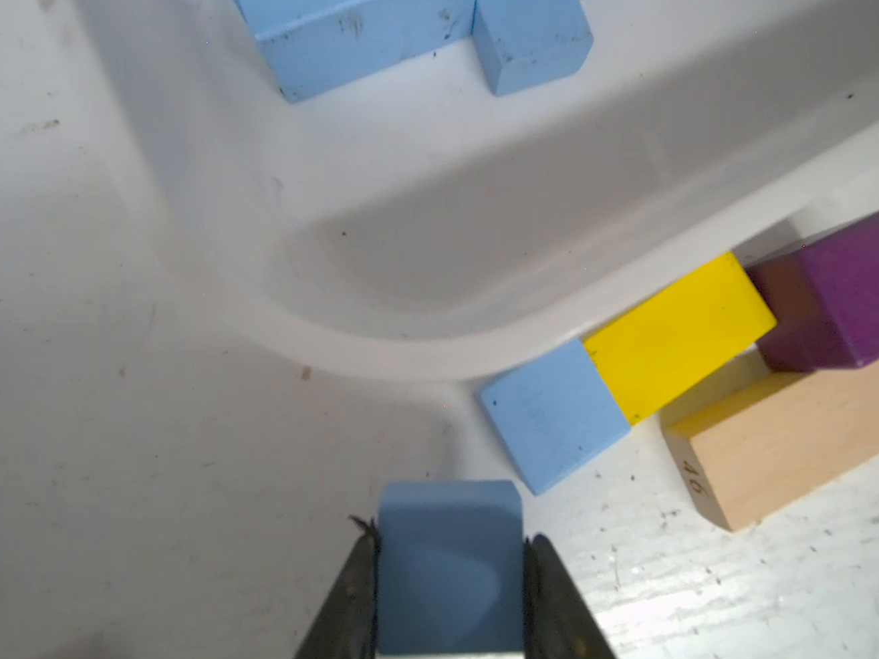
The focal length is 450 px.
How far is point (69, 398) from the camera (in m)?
0.125
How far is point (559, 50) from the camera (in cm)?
12.8
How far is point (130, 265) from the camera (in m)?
0.131
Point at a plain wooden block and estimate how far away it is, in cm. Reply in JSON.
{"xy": [802, 428], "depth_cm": 11.7}
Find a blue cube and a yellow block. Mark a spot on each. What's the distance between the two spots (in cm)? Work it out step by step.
Blue cube: at (450, 567), depth ≈ 9.1 cm
Yellow block: at (664, 347), depth ≈ 12.1 cm
Gap in the image plane ≈ 6.9 cm
Depth gap = 12.1 − 9.1 = 3.0 cm
Distance = √(gap in the image plane² + depth gap²) = √(6.9² + 3.0²) = 7.5 cm
